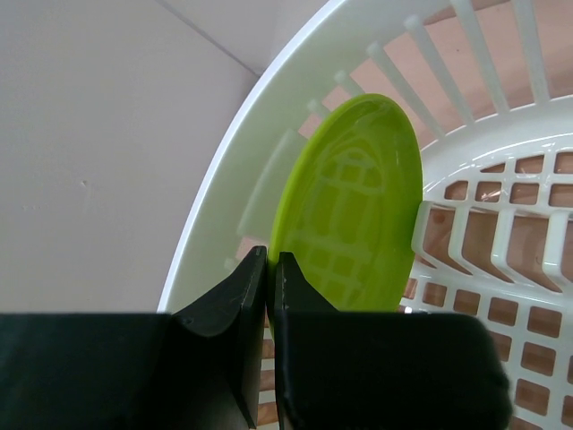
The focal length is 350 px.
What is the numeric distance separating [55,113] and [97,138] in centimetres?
4.1

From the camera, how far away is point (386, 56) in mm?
189

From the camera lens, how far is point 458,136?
0.826ft

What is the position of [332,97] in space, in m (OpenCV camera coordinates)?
(0.027, -0.071, 0.207)

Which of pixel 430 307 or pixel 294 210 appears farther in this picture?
pixel 430 307

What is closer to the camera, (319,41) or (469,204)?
(319,41)

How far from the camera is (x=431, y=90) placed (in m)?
0.23

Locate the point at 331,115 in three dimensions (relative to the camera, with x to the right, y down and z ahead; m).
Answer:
(0.018, -0.042, 0.143)

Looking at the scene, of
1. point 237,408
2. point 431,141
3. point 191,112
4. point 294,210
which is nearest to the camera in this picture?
point 237,408

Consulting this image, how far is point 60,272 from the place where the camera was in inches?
13.33

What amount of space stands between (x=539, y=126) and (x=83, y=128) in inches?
15.19

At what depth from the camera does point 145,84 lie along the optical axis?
1.268 ft

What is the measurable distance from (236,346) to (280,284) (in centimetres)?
4.1

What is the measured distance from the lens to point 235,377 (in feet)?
0.20

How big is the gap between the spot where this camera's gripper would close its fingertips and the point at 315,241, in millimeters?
29

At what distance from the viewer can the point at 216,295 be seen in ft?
0.31

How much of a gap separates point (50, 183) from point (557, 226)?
15.48 inches

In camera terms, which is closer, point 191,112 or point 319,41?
point 319,41

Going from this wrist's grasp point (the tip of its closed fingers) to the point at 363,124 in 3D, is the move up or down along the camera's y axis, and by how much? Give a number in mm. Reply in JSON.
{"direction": "up", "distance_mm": 62}

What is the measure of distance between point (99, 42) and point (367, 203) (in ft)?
1.07

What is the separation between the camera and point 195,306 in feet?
0.28

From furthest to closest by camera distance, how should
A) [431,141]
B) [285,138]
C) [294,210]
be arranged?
[431,141] > [285,138] > [294,210]

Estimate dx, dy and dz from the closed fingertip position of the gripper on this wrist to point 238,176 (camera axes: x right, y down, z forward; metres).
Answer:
(-0.022, -0.041, 0.057)

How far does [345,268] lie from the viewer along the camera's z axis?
7.60 inches

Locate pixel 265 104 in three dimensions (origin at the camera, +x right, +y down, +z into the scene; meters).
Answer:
(-0.012, -0.063, 0.193)

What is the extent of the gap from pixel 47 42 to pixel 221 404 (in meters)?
0.38

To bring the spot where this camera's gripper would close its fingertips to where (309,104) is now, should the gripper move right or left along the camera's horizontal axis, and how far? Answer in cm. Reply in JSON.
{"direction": "right", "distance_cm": 1.9}
